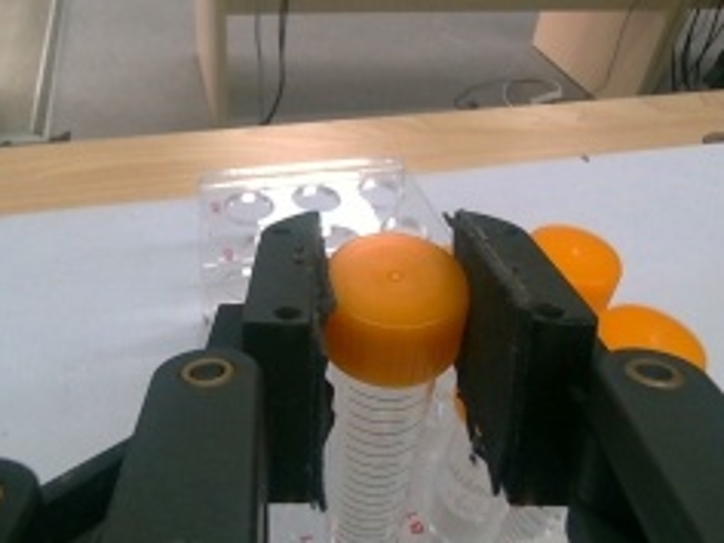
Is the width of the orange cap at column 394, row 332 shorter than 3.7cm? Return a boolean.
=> true
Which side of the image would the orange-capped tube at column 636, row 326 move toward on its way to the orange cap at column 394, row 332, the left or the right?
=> left
